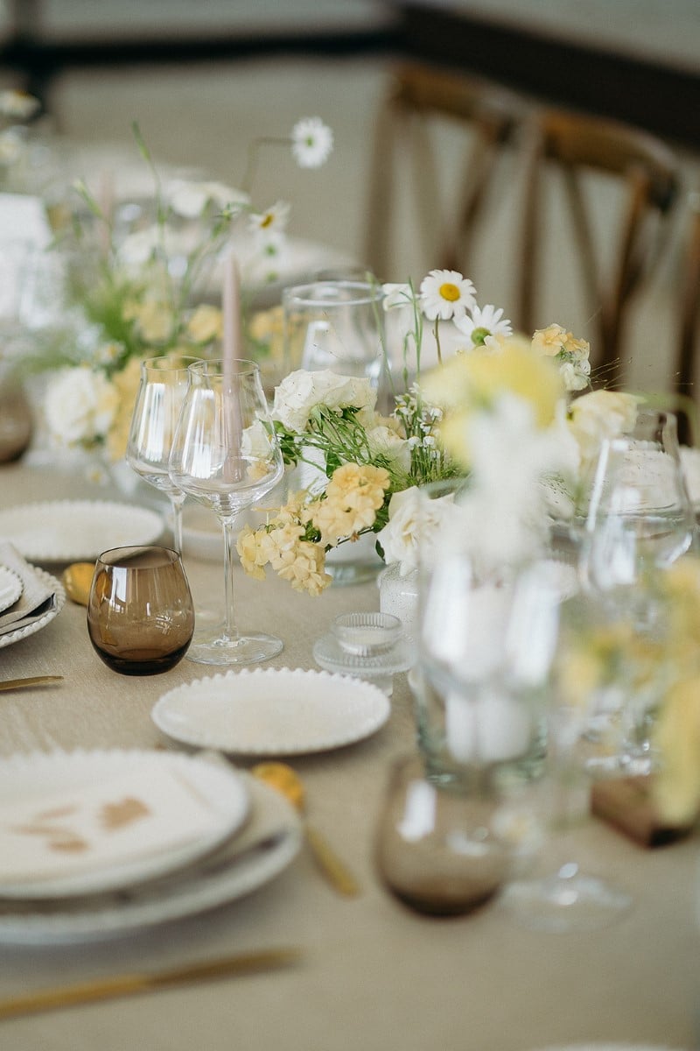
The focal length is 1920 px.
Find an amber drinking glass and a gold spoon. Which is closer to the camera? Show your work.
Amber drinking glass: at (441, 844), depth ≈ 112.5 cm
Gold spoon: at (311, 834), depth ≈ 124.1 cm
Compare the depths: 112.5 < 124.1
Answer: amber drinking glass
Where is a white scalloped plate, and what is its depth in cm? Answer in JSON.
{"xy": [271, 710], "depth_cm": 139.7}
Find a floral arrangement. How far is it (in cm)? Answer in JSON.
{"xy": [433, 440], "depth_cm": 151.4}
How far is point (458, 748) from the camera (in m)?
1.221
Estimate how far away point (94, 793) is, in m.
1.227
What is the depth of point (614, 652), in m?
1.078
